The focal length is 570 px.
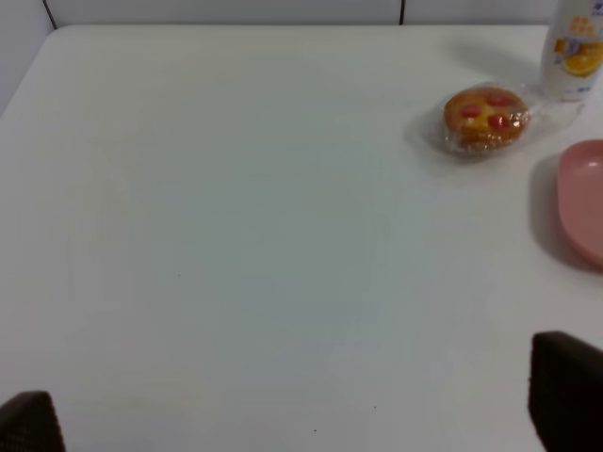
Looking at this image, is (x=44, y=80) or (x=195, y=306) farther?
(x=44, y=80)

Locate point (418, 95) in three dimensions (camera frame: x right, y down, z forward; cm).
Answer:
(11.7, -12.6, 57.0)

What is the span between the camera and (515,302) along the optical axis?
413 mm

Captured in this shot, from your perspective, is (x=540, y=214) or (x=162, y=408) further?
(x=540, y=214)

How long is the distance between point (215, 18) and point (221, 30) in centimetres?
1.8

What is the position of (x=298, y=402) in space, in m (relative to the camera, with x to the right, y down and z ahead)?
(-0.001, 0.115, 0.367)

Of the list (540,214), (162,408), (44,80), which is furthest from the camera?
(44,80)

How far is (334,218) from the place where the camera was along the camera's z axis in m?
0.468

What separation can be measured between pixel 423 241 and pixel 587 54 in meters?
0.228

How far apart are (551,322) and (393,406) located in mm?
130

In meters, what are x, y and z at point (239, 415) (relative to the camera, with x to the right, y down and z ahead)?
(-0.038, 0.122, 0.362)

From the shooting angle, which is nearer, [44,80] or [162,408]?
[162,408]

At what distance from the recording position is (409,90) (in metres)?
0.575

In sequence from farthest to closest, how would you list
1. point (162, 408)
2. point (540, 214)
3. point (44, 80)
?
point (44, 80) → point (540, 214) → point (162, 408)

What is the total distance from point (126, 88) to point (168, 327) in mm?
291

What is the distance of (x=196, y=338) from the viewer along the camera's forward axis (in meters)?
0.398

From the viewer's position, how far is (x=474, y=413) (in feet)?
1.183

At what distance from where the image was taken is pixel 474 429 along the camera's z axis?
13.94 inches

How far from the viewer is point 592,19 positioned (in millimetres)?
480

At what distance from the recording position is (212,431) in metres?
0.356

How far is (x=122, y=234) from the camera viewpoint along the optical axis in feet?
1.512

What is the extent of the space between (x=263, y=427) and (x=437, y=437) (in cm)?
10.7

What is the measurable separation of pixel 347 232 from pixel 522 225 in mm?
139
